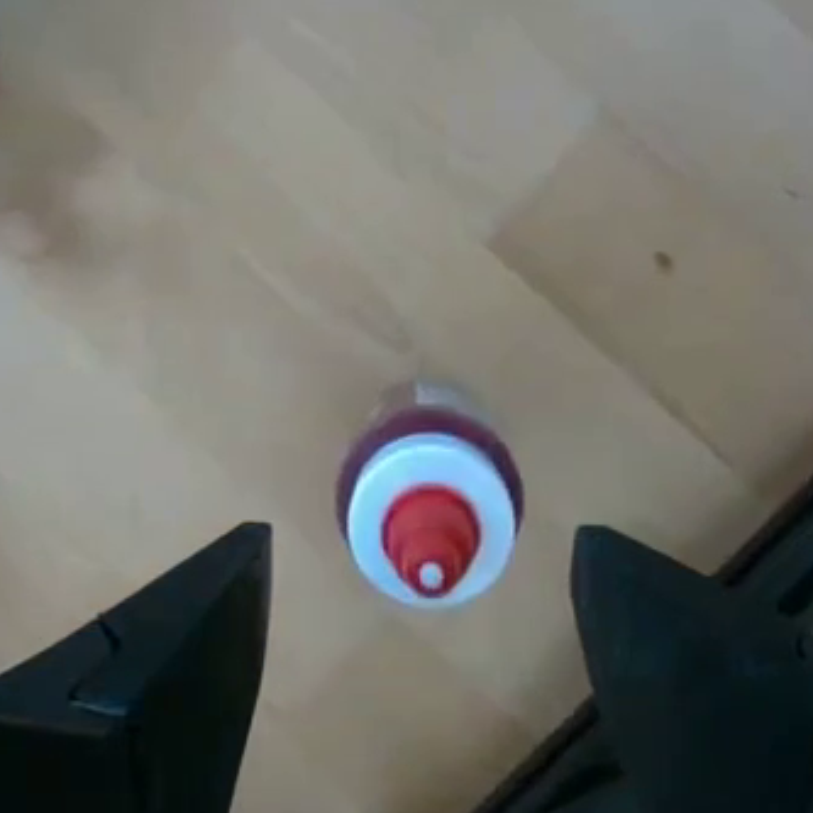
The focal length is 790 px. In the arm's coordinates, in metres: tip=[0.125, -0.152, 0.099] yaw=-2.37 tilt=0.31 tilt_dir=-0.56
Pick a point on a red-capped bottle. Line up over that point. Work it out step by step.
Red-capped bottle: at (428, 516)
Spot straight below the gripper: (419, 545)
Gap right in the picture ≈ 0.001 m
Gap up in the picture ≈ 0.004 m
Picture right, in the arm's axes = (cos(yaw), sin(yaw)) = (cos(-2.37), sin(-2.37)) = (-0.717, -0.697)
Picture up, in the arm's axes = (-sin(yaw), cos(yaw)) = (0.697, -0.717)
Move = gap right × picture right + gap up × picture up = 0.001 × (-0.717, -0.697) + 0.004 × (0.697, -0.717) = (0.002, -0.004) m
Target = tip + move = (0.125, -0.152) + (0.002, -0.004) = (0.127, -0.156) m
Length of the move = √(0.002² + (-0.004)²) = 0.004 m
Lined up already (within 0.02 m)? 0.004 < 0.02, so yes
